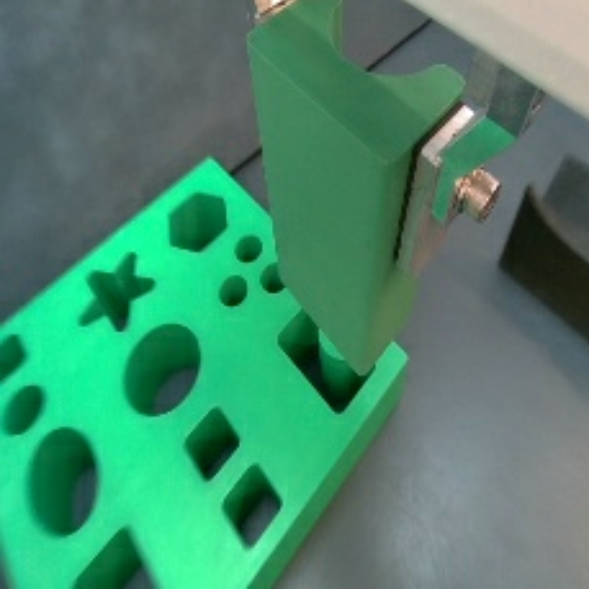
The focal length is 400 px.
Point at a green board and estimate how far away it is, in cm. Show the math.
Pixel: (171, 415)
Opposite edges: (38, 298), (290, 555)
Apparent size = sqrt((290 - 38)^2 + (555 - 298)^2) = 360 px
Actual size ≈ 23.6 cm
Distance from the camera = focal length * actual size / apparent size = 400 * 23.6 / 360 = 26.2 cm
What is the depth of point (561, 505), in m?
0.269
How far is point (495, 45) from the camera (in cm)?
7.0
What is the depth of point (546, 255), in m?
0.321
